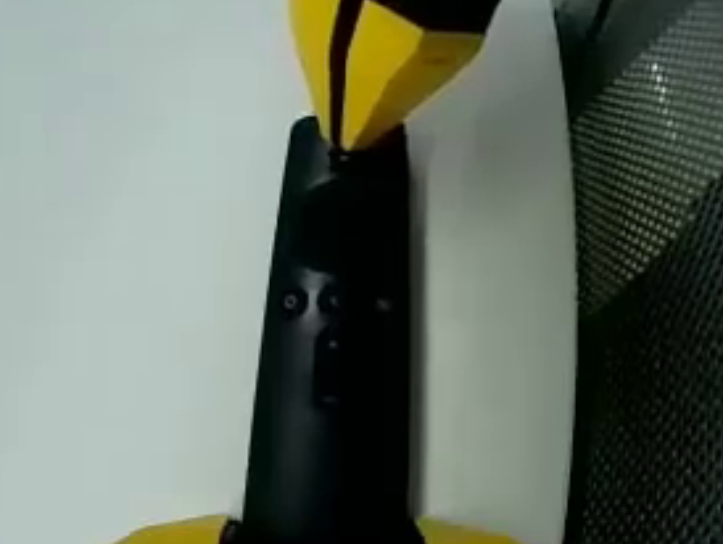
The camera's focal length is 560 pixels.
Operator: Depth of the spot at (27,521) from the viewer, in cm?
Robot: Depth: 12 centimeters.
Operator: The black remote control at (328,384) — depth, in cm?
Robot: 14 centimeters, roughly.
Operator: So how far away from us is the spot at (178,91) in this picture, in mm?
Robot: It's 198 millimeters away.
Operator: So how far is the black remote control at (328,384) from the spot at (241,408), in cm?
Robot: Close to 3 centimeters.
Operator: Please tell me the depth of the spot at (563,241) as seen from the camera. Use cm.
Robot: 17 centimeters or so.
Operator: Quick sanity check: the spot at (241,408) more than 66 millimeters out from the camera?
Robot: Yep
